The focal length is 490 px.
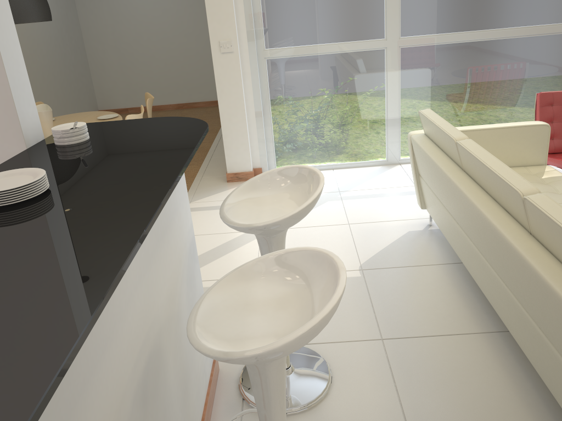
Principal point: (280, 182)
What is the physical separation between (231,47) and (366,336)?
299 centimetres

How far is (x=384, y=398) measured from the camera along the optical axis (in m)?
2.16

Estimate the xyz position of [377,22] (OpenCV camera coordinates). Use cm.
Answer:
(92, -151, 460)

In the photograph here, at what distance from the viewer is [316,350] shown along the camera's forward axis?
250 centimetres

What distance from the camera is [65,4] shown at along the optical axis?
7.96 m

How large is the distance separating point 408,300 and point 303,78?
2651mm

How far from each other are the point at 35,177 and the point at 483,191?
1.95 meters

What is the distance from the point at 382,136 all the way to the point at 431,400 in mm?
3216

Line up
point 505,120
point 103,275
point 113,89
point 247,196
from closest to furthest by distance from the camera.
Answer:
1. point 103,275
2. point 247,196
3. point 505,120
4. point 113,89

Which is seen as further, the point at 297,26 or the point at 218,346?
the point at 297,26

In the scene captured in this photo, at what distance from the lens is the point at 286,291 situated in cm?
142

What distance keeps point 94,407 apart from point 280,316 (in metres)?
0.50

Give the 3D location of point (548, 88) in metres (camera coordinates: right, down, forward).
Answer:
(2.64, -0.92, 4.80)

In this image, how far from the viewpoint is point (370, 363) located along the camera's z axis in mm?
2371

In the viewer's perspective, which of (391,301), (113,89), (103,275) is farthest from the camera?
(113,89)

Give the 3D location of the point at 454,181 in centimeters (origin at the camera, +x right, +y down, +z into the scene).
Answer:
(90, 0, 254)

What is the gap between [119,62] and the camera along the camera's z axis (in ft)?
28.6

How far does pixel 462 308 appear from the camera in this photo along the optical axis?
271 centimetres

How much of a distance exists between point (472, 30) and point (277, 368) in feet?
13.9

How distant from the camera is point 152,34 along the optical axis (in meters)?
8.53

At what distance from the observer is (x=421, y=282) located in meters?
3.00

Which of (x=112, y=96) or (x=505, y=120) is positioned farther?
(x=112, y=96)

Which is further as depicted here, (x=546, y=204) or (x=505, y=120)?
(x=505, y=120)
